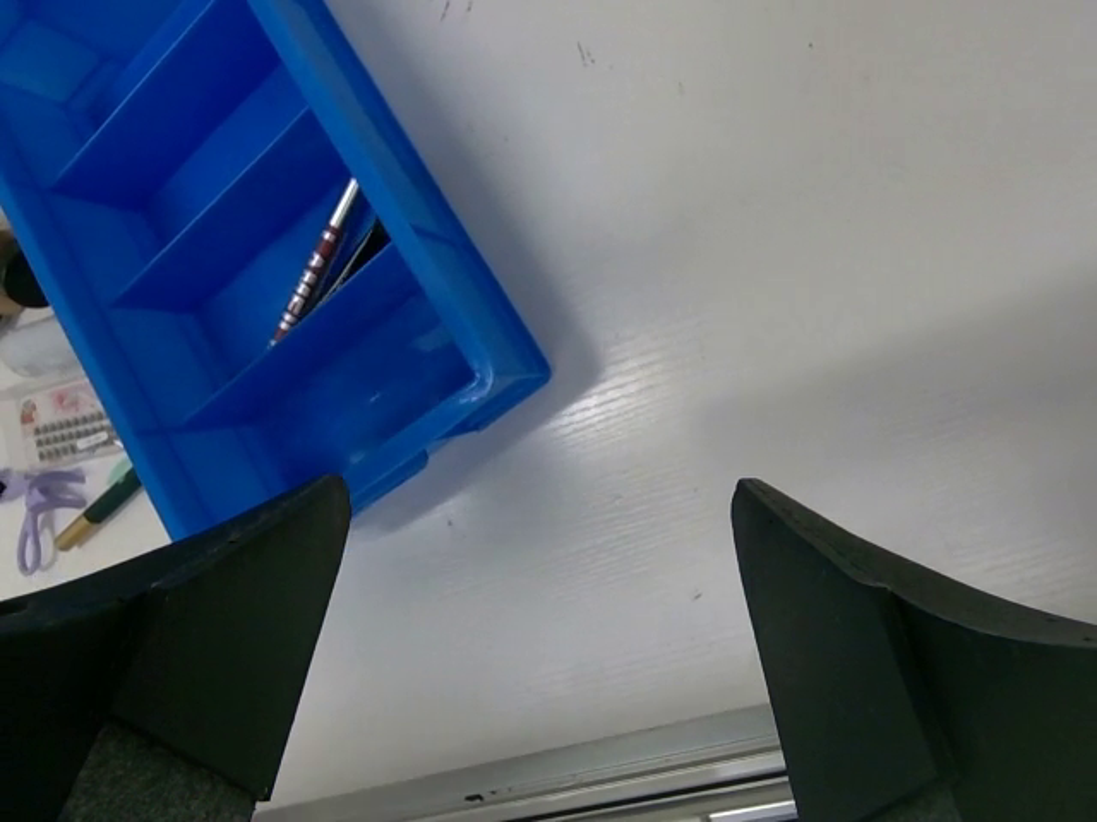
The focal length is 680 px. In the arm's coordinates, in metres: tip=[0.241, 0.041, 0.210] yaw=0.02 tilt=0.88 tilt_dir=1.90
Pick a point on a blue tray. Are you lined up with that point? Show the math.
Blue tray: pixel (184, 137)
Going straight down, the gripper lands at: (693, 429)
Offset right in the picture: about -0.301 m
Offset up in the picture: about 0.170 m
Picture right, in the arm's axes = (cos(yaw), sin(yaw)) = (cos(0.02), sin(0.02)) = (1.000, 0.020)
Picture up, in the arm's axes = (-sin(yaw), cos(yaw)) = (-0.020, 1.000)
Move = offset right * picture right + offset up * picture up = -0.301 * (1.000, 0.020) + 0.170 * (-0.020, 1.000) = (-0.304, 0.164) m
Goal = tip + move = (0.241, 0.041) + (-0.304, 0.164) = (-0.063, 0.205) m
Length of the move = sqrt((-0.304)^2 + 0.164^2) = 0.345 m
Lined up (within 0.02 m)? 0.345 >= 0.02, so no
